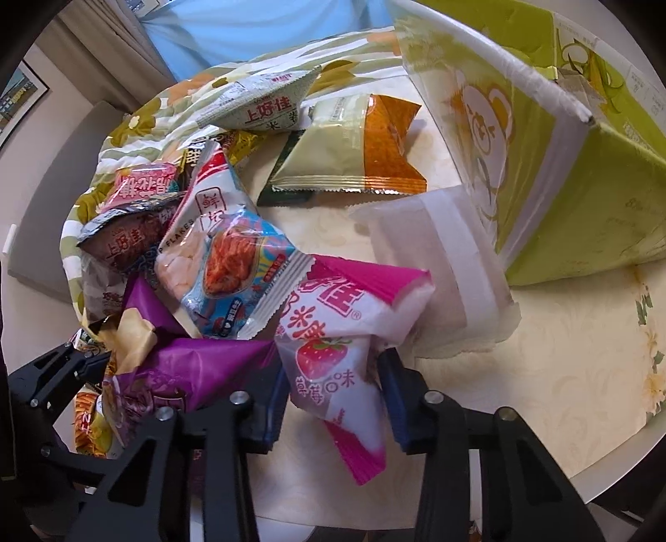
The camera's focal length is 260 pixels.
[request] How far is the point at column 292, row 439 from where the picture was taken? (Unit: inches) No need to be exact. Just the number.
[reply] 5
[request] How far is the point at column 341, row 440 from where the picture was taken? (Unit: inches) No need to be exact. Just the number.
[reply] 3
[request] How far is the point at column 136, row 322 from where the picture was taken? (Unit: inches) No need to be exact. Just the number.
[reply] 4
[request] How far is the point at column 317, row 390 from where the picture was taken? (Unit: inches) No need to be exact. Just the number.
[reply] 3
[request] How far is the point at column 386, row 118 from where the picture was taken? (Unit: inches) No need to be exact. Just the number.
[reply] 6
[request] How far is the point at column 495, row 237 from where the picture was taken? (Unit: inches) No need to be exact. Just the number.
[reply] 5
